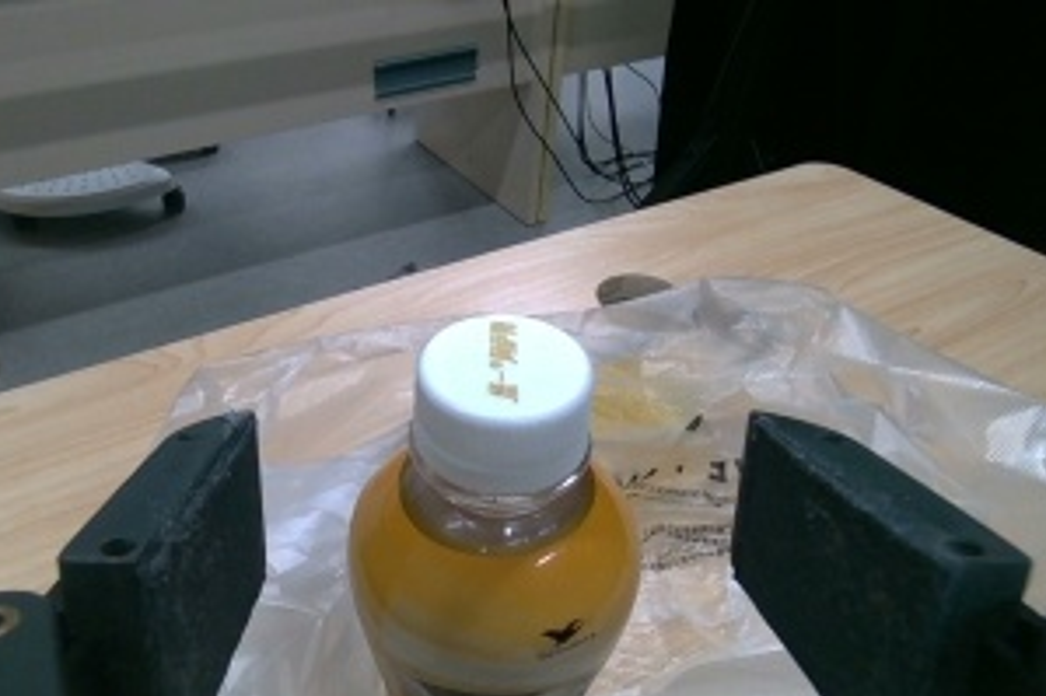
Scanning this photo from top to bottom, which of the bottle seen at (495, 568) or the white cap seen at (498, 431) do you reach last? Answer: the bottle
If your backpack had only a little room left, which would be easier to squeeze in: the white cap seen at (498, 431) or the bottle seen at (495, 568)? Answer: the white cap
